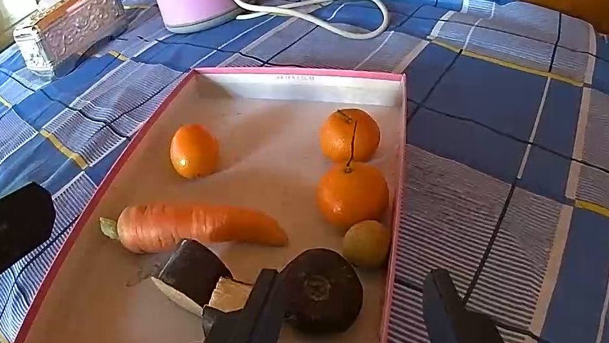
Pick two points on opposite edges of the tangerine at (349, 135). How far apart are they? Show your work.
True size ≈ 3.9 cm
Endpoints: (319, 135), (379, 135)
Apparent size = 379 - 319 = 60 px
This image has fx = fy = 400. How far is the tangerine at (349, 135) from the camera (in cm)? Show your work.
Depth = focal length * true size / apparent size = 400 * 3.9 / 60 = 26.0 cm
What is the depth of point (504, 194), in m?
0.252
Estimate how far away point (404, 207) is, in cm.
24.6
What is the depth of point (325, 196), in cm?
22.0
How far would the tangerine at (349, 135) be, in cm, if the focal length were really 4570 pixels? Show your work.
Depth = focal length * true size / apparent size = 4570 * 3.9 / 60 = 297.1 cm
